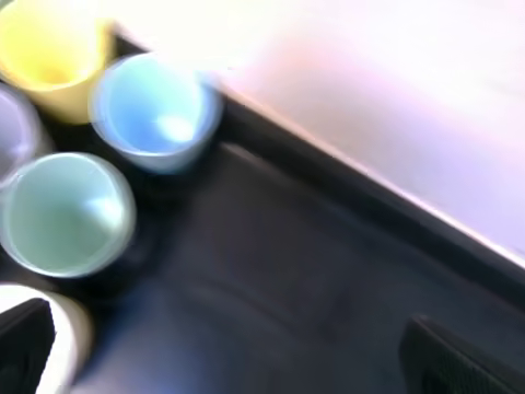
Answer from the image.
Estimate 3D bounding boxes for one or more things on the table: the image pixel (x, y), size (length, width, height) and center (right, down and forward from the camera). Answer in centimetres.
1. blue cup: [160, 115]; [8.0, 7.4, 9.0]; [-7.8, -4.8, 27.0] cm

